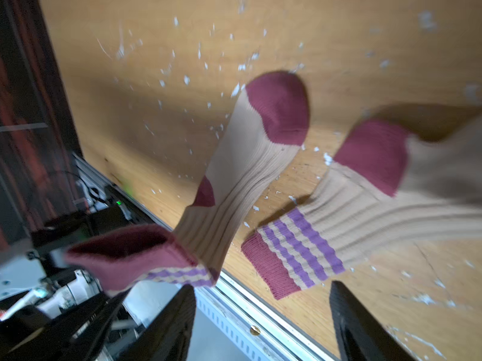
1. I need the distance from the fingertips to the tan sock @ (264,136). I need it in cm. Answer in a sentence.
I estimate 11.7 centimetres.
